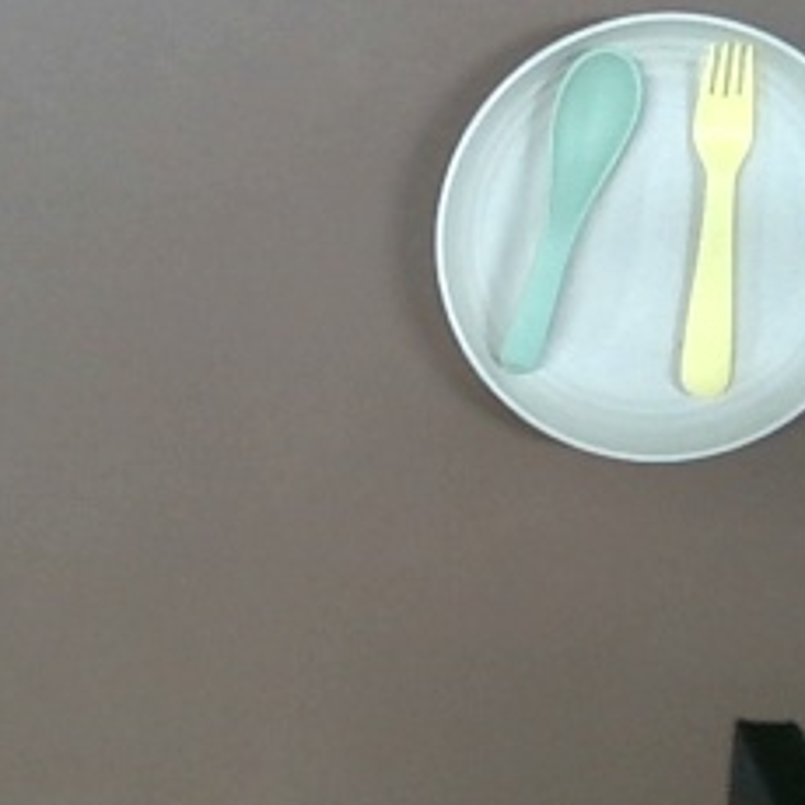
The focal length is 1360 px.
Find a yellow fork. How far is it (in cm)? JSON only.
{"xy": [729, 68], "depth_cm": 59.7}
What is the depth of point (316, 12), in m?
0.60
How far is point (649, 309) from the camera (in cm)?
62.4
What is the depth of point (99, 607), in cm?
66.0
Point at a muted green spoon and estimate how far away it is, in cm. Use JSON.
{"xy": [596, 110], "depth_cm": 59.9}
